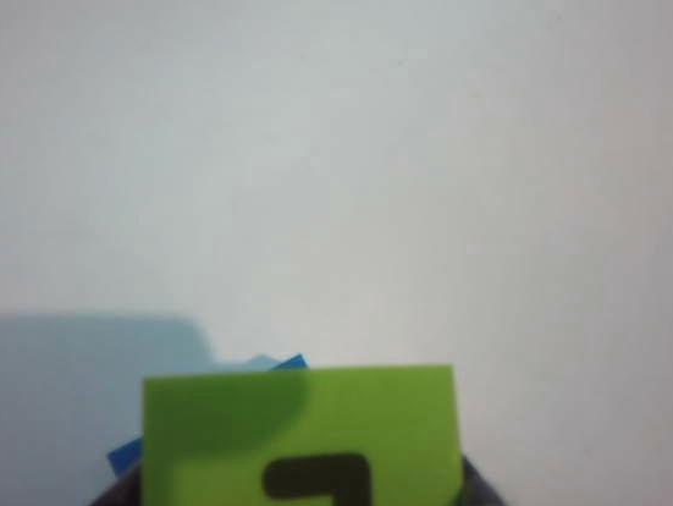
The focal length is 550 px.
Please verify whether the lens is less than 12 inches from point (145, 351).
Yep
What's the distance from my viewpoint to point (133, 12), in inches? Digits only.
8.1
Depth reading at point (266, 312), in inches? Digits only.
7.5
Which one is closer up, point (660, 455) or point (67, 473)?
point (67, 473)
How far from point (282, 467) is point (266, 312), in inches? Digits only.
4.4
